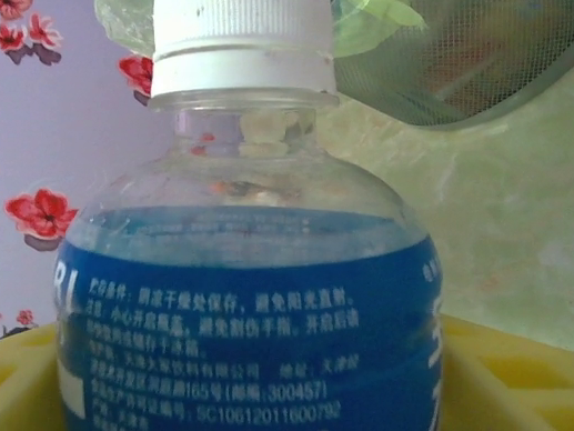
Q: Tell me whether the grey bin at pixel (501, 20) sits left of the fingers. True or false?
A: false
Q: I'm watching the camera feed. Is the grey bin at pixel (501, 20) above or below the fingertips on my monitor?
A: above
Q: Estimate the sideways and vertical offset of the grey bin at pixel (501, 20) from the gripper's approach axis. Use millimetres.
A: 154 right, then 44 up
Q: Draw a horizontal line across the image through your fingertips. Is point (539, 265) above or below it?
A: above
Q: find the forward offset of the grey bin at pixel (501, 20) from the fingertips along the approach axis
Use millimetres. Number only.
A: 196
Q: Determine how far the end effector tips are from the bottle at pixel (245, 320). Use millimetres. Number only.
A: 39
